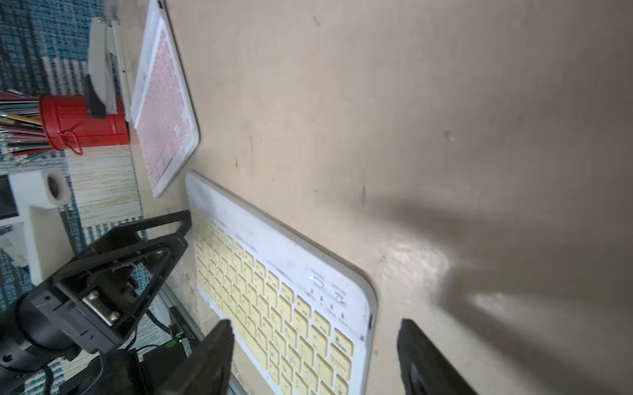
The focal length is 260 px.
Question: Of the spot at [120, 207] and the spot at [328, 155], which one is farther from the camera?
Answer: the spot at [120, 207]

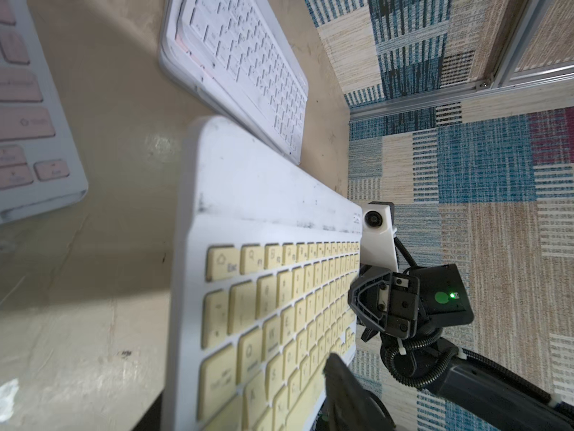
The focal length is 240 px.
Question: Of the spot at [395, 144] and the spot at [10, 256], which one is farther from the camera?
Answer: the spot at [395, 144]

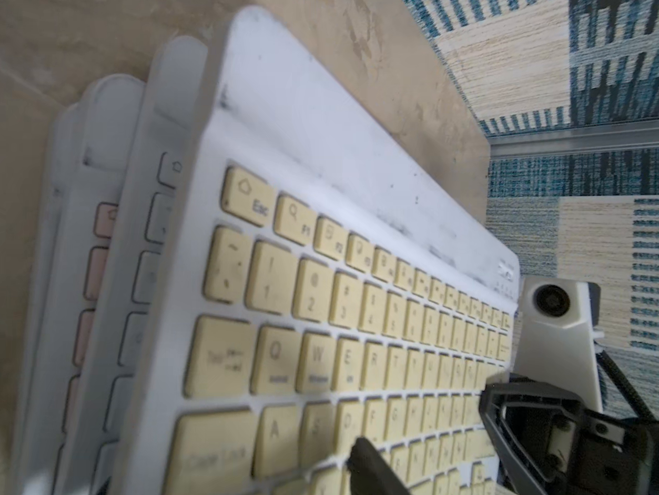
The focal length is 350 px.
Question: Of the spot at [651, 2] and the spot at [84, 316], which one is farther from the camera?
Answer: the spot at [651, 2]

